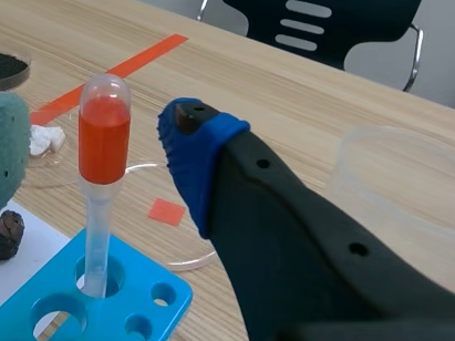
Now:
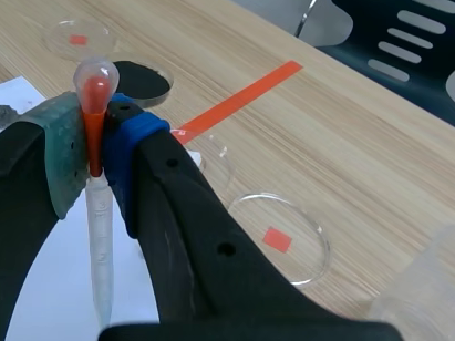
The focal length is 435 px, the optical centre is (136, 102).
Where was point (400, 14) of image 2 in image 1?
[288, 4]
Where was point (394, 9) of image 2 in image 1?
[282, 0]
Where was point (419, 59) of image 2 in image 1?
[315, 46]
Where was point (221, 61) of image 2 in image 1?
[95, 41]
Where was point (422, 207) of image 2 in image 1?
[335, 152]
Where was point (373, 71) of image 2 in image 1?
hidden
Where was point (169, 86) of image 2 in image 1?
[29, 69]
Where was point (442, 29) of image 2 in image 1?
[328, 12]
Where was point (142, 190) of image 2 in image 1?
on the gripper
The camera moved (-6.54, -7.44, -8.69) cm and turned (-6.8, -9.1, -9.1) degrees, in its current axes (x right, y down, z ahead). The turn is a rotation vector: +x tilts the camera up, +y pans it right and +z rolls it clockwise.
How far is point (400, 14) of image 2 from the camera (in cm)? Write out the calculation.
In image 1: (288, 4)
Lens distortion: small
Corrected for the turn = (288, 4) rotated by (6.8, 9.1, 9.1) degrees = (397, -27)
Disparity in y = -27 - 14 = -41 px
Pixels from centre = -27 - 102 = -129 px
Depth = (focal length * move down - pixels from centre * move ahead) / disparity = (435 * (-7.44) - (-129) * (-8.69)) / (-41) = (-3236.4 - 1121.01) / (-41) = -4357.41 / (-41) = 106.3 cm
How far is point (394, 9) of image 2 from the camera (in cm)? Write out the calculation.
In image 1: (282, 0)
Lens distortion: small
Corrected for the turn = (282, 0) rotated by (6.8, 9.1, 9.1) degrees = (391, -33)
Disparity in y = -33 - 9 = -42 px
Pixels from centre = -33 - 102 = -135 px
Depth = (focal length * move down - pixels from centre * move ahead) / disparity = (435 * (-7.44) - (-135) * (-8.69)) / (-42) = (-3236.4 - 1173.15) / (-42) = -4409.55 / (-42) = 105.0 cm
